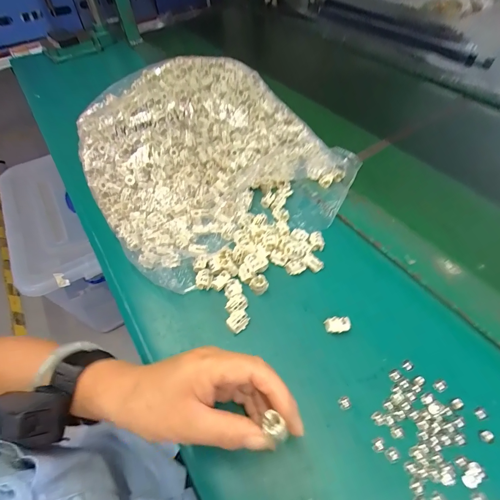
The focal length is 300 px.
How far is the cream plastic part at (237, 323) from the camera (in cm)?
32.9
